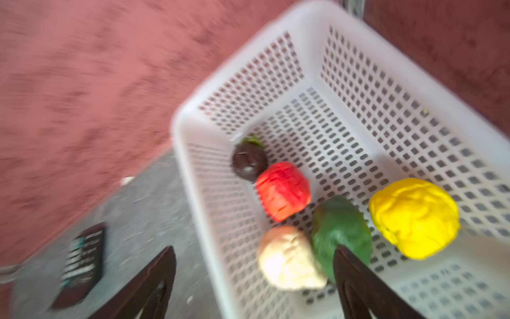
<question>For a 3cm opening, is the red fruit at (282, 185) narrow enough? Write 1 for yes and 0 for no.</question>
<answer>0</answer>
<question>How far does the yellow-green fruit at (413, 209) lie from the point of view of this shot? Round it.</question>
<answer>17cm from the camera.</answer>
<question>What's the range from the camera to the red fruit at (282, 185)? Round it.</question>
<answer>Estimated at 22cm.</answer>
